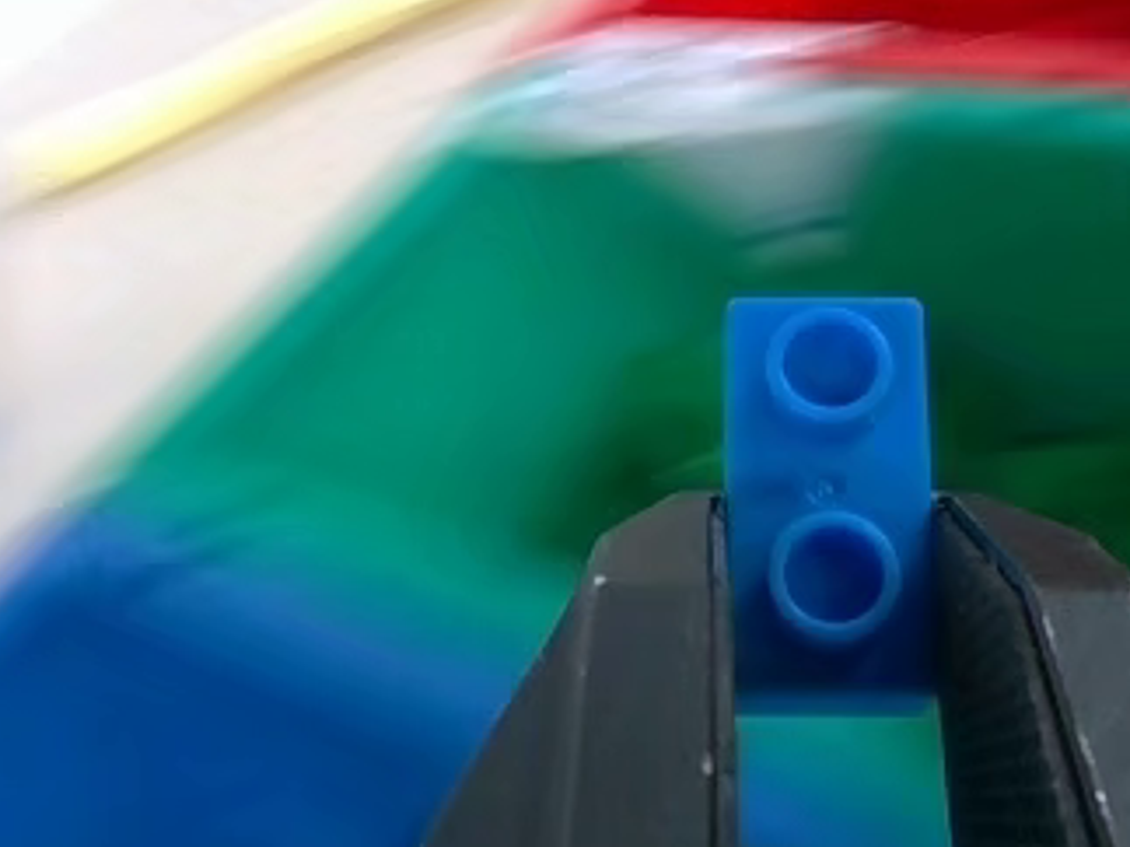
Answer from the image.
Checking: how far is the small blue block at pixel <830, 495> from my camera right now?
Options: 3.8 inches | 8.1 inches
3.8 inches
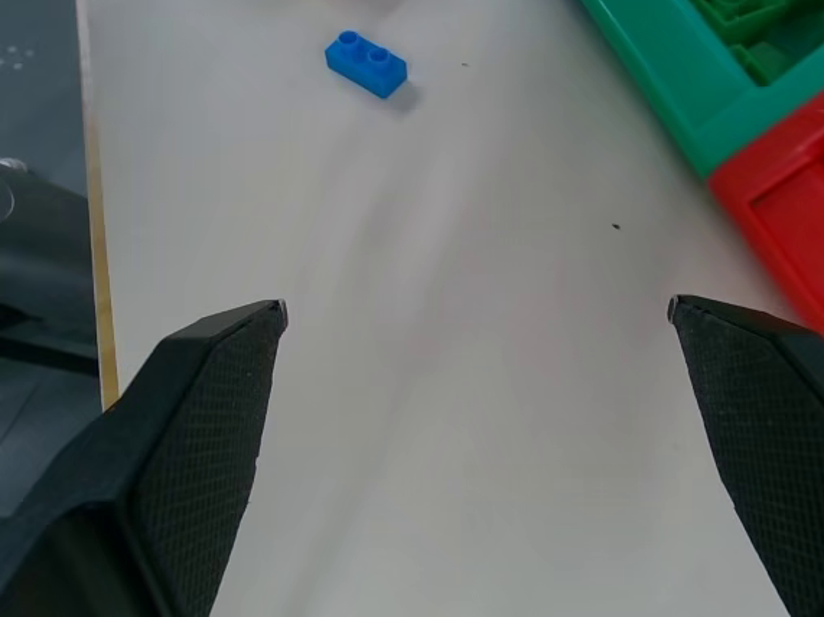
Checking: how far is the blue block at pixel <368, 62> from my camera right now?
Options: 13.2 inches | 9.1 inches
9.1 inches
